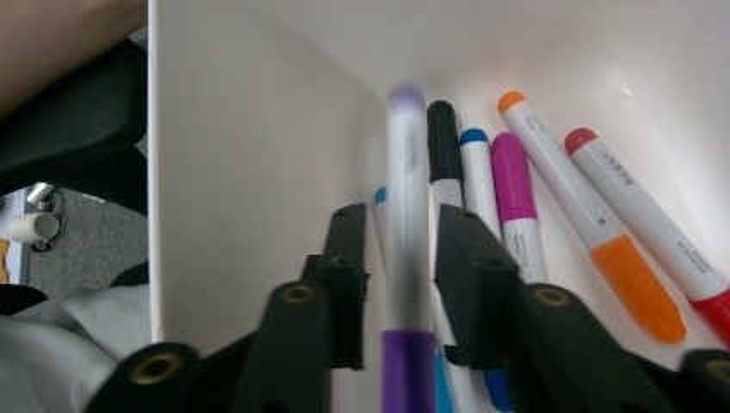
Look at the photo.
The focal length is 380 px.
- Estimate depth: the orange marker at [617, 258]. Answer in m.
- From the lens, the orange marker at [617, 258] is about 0.16 meters away.
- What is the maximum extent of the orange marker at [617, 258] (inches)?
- The length of the orange marker at [617, 258] is about 5 inches.
